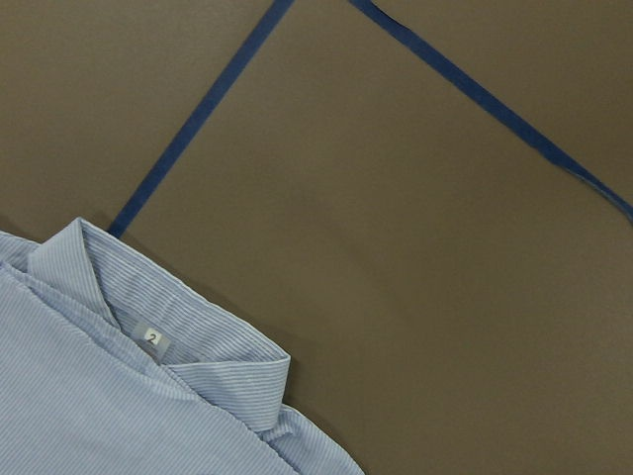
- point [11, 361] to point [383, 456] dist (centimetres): 25.6
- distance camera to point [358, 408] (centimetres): 29.5
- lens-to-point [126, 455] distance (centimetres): 30.7
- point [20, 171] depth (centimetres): 30.1
